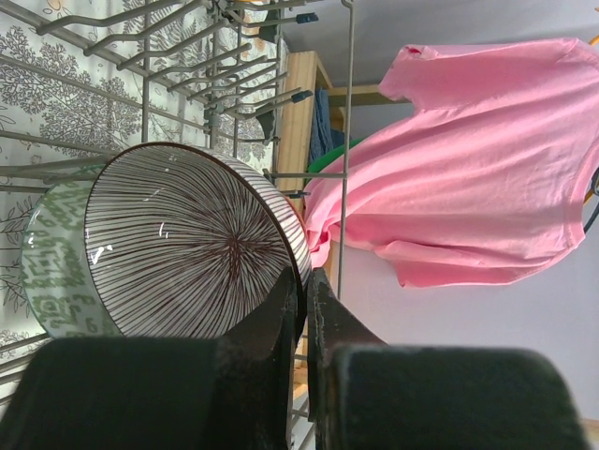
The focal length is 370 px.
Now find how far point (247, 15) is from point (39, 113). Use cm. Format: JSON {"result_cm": 27}
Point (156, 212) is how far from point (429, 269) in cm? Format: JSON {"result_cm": 60}
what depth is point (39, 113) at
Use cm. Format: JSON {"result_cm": 24}
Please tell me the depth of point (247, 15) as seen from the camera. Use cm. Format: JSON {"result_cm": 41}
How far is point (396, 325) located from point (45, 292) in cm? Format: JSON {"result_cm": 63}
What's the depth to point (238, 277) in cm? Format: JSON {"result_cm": 18}
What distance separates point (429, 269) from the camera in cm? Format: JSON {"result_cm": 68}
